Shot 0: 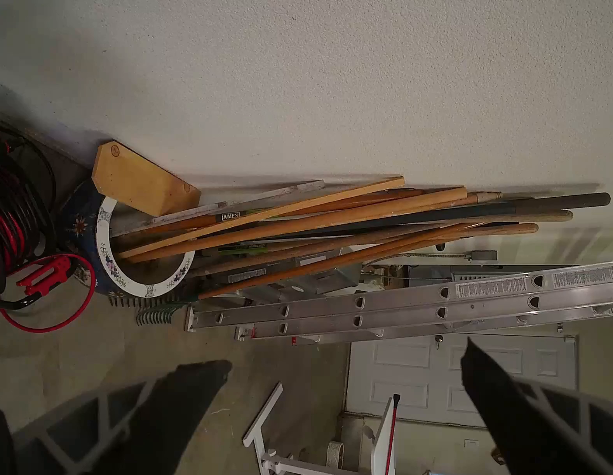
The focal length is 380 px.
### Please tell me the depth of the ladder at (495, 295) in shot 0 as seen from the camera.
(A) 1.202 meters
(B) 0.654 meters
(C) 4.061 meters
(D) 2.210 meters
A

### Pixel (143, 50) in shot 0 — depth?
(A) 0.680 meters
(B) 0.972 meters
A

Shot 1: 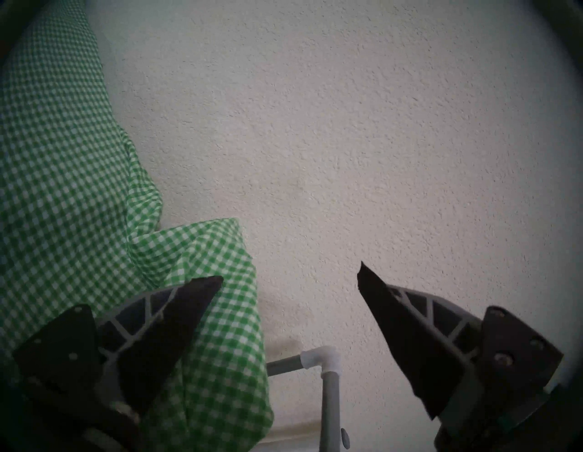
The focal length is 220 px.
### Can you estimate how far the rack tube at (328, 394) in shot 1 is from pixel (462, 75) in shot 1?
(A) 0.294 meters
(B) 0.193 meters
A

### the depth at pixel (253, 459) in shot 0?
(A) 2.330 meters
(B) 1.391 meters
A

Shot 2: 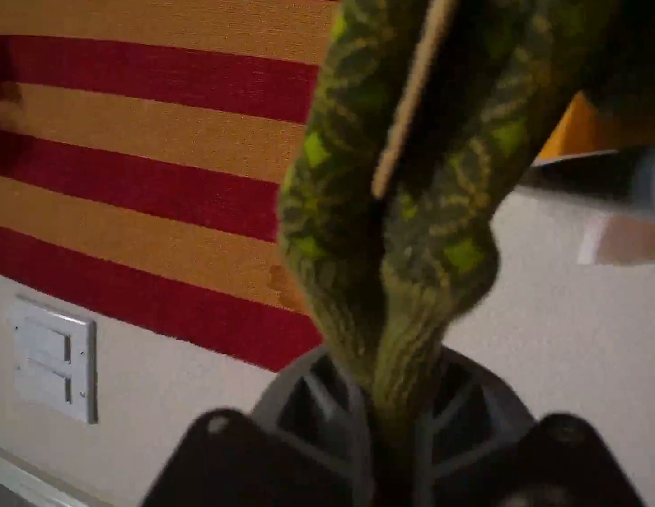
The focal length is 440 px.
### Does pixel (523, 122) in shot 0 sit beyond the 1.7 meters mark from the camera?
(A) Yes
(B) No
B

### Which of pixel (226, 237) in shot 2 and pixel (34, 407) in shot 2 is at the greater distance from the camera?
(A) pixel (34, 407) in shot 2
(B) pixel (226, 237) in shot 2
A

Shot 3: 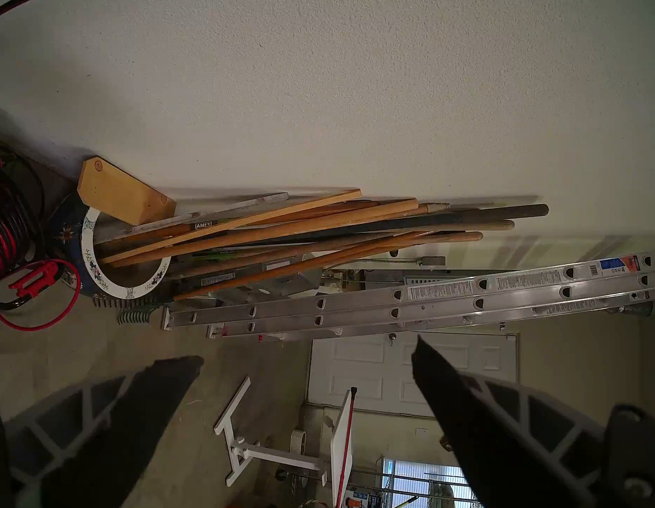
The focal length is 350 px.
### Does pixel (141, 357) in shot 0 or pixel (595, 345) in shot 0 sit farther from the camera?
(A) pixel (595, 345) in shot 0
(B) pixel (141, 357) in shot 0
A

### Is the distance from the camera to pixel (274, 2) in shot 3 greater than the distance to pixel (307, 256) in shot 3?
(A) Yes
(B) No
B

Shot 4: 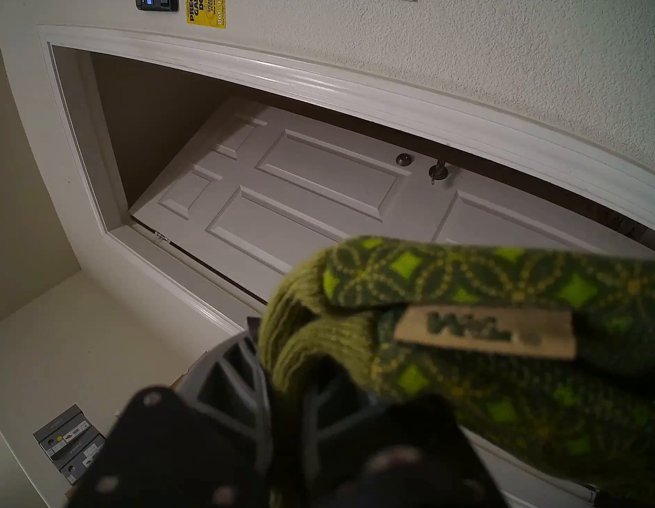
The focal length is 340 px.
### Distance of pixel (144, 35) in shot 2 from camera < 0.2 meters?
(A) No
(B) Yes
A

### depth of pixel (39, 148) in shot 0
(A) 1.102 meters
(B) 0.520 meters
A

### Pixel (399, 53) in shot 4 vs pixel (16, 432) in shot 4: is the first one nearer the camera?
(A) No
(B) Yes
B

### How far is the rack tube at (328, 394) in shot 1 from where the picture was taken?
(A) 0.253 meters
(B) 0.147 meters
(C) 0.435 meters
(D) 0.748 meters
B

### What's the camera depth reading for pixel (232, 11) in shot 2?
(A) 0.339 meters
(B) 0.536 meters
A

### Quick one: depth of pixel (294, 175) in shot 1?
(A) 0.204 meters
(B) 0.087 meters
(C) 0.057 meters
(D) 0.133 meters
A

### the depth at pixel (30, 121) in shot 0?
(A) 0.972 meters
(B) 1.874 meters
A

